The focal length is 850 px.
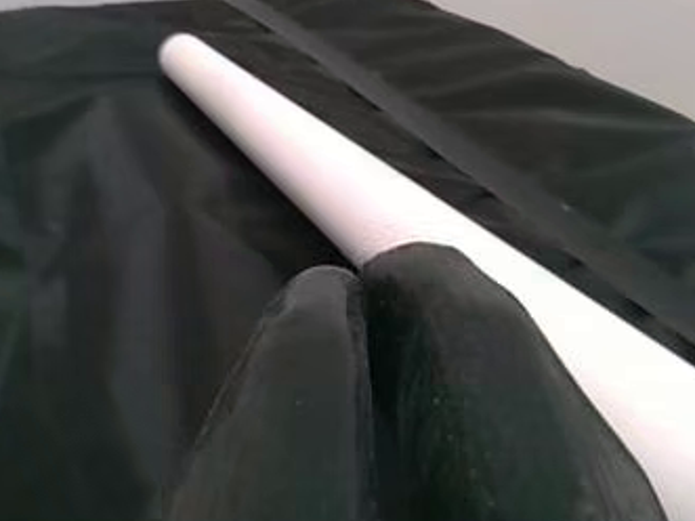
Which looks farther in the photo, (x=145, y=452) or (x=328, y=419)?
(x=145, y=452)

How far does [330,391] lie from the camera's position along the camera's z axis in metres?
0.067

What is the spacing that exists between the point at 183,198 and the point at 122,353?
0.088 meters

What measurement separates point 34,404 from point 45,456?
0.077ft

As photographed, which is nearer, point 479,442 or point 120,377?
point 479,442

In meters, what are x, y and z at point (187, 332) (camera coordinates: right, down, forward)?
(-0.051, 0.023, 0.269)

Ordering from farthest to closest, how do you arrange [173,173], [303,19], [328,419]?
1. [303,19]
2. [173,173]
3. [328,419]

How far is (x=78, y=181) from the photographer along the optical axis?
349mm

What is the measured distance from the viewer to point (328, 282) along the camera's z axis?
8.7 centimetres

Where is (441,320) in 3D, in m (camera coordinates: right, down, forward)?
(0.008, 0.005, 0.077)

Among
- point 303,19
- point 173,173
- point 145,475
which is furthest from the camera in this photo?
point 303,19

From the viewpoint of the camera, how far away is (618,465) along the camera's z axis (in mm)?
67

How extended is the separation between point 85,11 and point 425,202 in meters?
0.352

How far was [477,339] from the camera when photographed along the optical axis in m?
0.074

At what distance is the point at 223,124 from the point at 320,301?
0.972 ft

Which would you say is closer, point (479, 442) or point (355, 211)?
point (479, 442)

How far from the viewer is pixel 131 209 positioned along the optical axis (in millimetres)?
330

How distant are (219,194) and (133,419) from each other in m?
0.121

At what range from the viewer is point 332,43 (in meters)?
0.516

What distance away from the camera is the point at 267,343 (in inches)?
3.04

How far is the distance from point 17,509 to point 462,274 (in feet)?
0.552

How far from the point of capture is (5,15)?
0.500 metres

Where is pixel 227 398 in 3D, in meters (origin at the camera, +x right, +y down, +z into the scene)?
(-0.010, 0.012, 0.073)
